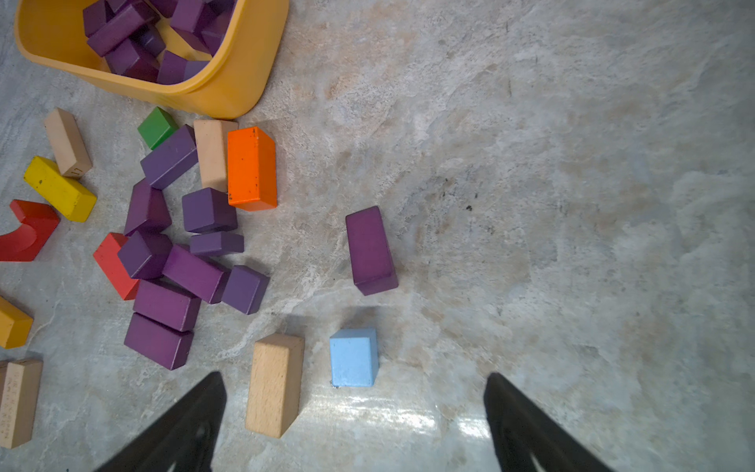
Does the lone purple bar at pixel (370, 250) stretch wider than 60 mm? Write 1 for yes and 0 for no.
0
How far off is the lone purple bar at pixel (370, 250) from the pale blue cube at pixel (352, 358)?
78 mm
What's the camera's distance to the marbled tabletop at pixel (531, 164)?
214 mm
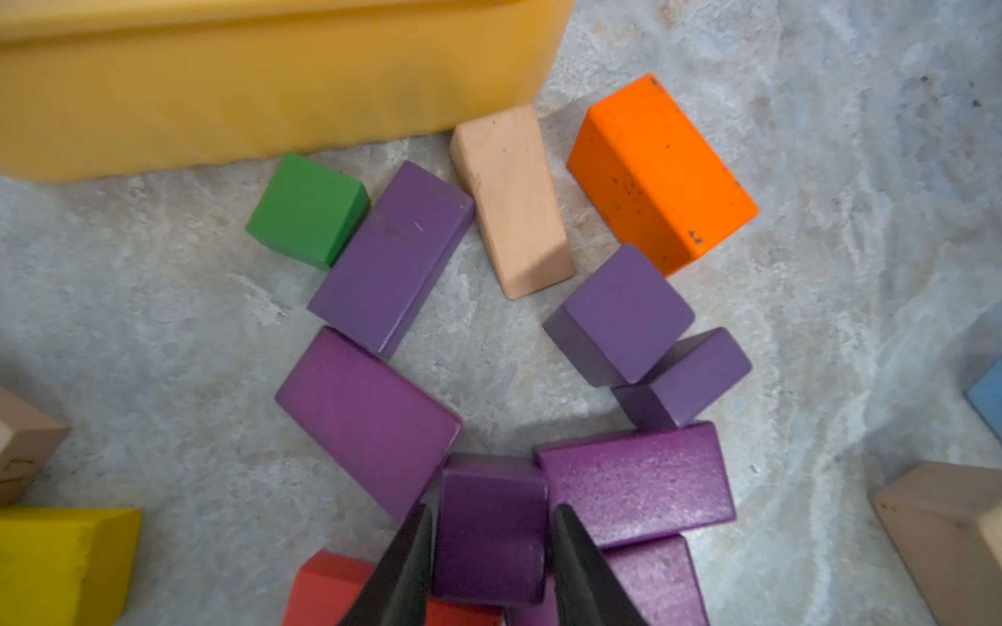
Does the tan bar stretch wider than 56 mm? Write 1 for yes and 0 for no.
0
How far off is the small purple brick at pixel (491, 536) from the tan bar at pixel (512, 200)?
98 mm
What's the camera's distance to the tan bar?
125 mm
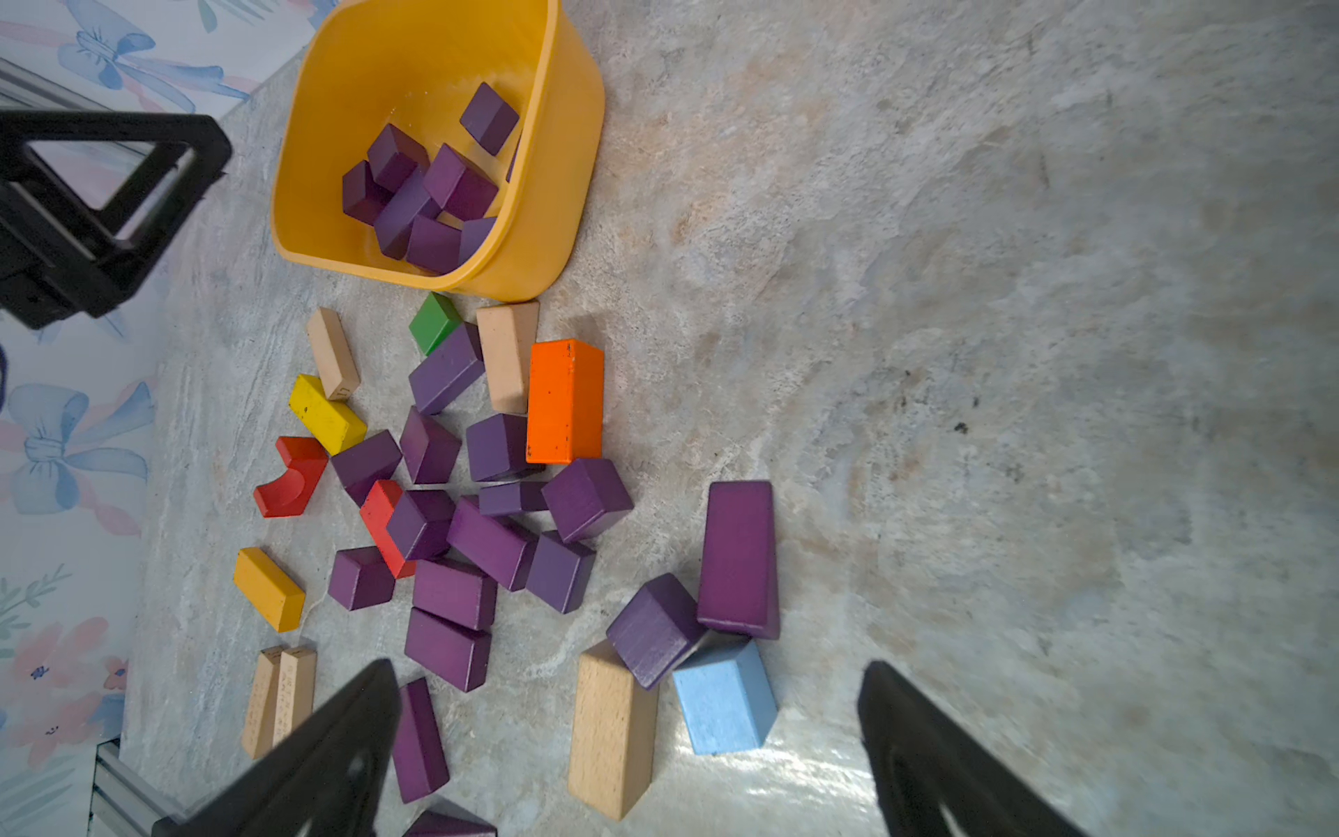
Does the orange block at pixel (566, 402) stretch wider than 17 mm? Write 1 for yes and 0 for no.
1
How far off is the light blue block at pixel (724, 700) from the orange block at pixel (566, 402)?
151 mm
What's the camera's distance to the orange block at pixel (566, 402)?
253 mm
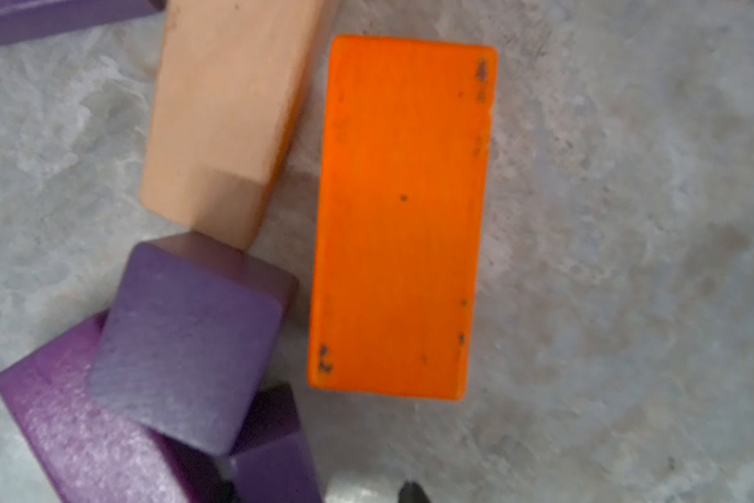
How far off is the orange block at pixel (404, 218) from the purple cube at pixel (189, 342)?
48 mm
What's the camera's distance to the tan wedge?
99 mm
